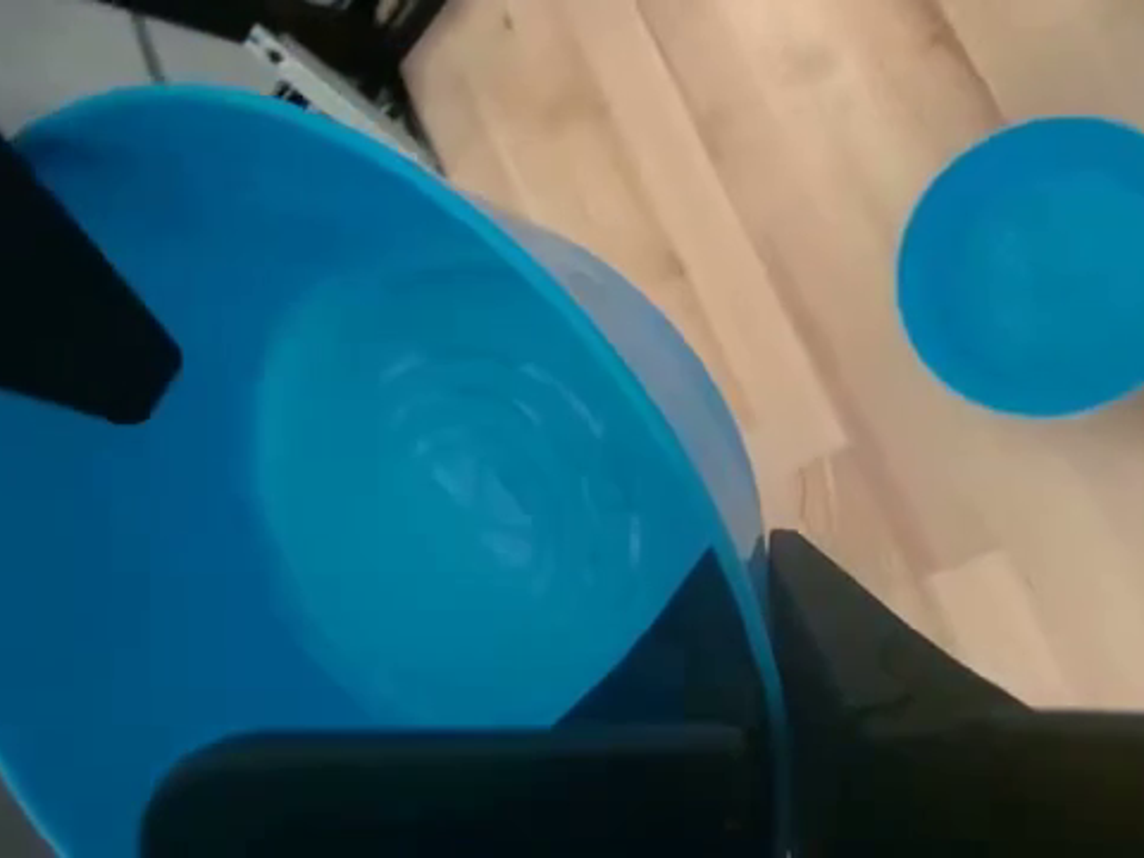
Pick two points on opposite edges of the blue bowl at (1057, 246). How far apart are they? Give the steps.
Real size ≈ 11.9 cm
Opposite edges: (1058, 120), (1058, 415)
Apparent size = 415 - 120 = 295 px
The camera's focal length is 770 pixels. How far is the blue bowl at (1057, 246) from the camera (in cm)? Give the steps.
Depth = focal length × real size / apparent size = 770 × 11.9 / 295 = 31.1 cm
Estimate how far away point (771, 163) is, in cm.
42.5
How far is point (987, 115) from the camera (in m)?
0.359
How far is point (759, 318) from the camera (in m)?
0.440
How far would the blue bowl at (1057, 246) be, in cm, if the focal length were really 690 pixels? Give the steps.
Depth = focal length × real size / apparent size = 690 × 11.9 / 295 = 27.8 cm
